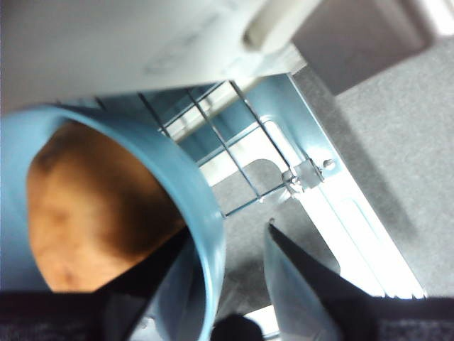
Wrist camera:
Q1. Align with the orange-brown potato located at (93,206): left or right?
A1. Left

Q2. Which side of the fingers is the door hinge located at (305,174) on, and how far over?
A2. Right: 4 centimetres

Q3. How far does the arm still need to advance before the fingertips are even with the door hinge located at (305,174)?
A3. Approx. 5 centimetres

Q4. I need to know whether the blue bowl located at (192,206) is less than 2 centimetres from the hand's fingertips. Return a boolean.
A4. False

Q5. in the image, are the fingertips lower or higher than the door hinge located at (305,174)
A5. Lower

